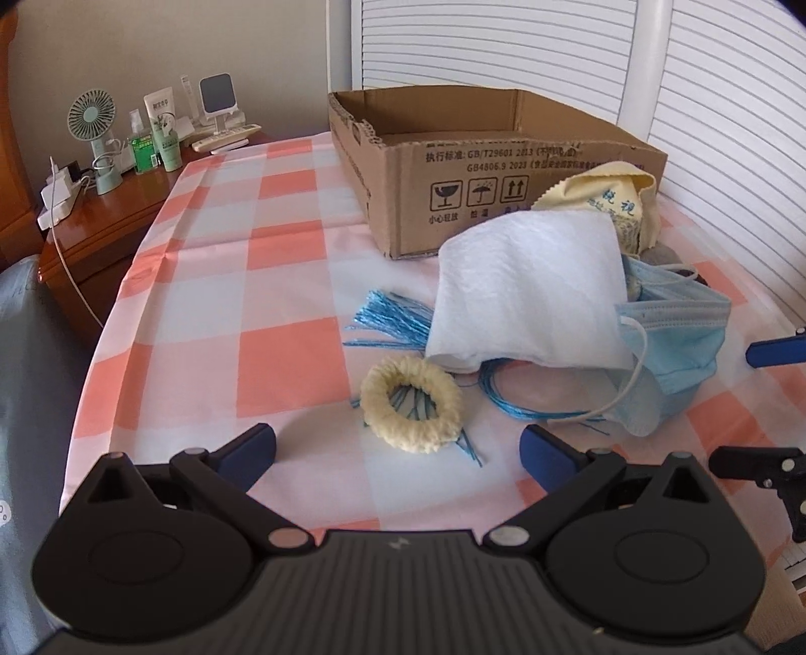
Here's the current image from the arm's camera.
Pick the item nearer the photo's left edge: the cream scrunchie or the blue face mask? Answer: The cream scrunchie.
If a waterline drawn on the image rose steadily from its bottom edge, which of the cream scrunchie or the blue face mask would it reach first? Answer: The cream scrunchie.
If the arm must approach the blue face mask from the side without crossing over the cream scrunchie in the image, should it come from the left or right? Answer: Right.
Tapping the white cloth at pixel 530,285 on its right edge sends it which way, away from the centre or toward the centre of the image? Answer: Toward the centre.
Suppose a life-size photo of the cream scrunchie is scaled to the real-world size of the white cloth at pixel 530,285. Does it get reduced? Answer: No.
